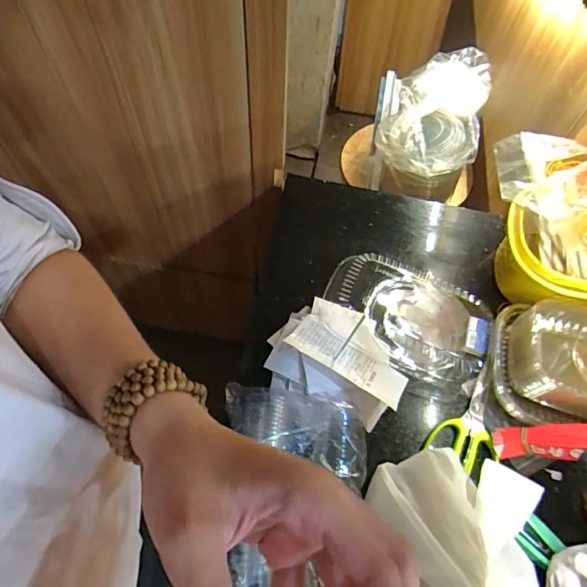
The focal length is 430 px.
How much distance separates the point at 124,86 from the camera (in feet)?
2.059

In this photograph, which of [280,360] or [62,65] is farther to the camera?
[62,65]

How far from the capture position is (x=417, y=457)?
0.469 m

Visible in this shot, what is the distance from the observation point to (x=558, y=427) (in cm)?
47.9

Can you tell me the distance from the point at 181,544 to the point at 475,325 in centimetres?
51.6

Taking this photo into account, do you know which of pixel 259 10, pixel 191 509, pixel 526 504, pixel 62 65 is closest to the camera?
pixel 191 509

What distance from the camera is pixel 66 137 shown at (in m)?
0.729

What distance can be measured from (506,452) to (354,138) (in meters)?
0.752

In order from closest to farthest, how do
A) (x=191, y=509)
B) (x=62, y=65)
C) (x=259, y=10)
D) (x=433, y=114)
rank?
1. (x=191, y=509)
2. (x=259, y=10)
3. (x=62, y=65)
4. (x=433, y=114)

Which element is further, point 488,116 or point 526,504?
point 488,116

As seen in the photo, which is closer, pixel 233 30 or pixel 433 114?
pixel 233 30

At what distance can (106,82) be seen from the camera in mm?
627

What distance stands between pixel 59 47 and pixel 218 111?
225 mm

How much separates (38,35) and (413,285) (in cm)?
61.0

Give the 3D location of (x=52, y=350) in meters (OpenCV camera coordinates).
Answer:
(-0.158, 0.038, 0.285)

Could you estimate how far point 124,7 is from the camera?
20.84 inches

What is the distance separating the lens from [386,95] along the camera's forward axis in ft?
3.518

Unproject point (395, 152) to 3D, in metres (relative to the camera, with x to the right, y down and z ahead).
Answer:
(0.189, -0.261, 0.803)

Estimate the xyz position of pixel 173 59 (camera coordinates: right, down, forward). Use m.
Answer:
(-0.160, -0.313, 0.580)

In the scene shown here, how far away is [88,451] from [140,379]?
0.227 ft

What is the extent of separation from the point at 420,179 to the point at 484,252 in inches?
8.44

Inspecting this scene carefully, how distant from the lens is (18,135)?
0.737 metres

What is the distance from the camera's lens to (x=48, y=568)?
237 millimetres
